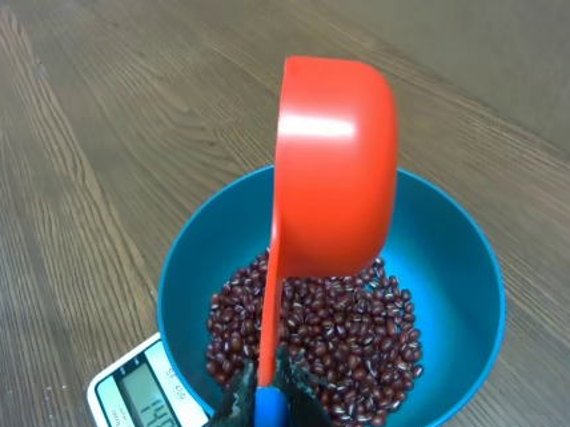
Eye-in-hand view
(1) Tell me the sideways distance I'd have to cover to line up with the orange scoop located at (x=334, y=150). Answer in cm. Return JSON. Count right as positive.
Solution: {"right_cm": 1.2}
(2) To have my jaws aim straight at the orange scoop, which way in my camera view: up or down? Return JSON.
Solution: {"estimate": "up"}
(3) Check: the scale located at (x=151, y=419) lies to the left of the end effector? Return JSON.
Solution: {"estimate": true}
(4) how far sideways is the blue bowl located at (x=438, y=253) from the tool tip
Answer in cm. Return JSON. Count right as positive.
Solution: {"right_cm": 9.0}
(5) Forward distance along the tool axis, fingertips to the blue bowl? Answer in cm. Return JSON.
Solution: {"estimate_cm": 15.4}
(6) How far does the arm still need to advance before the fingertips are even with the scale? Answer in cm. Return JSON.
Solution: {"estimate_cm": 12.2}
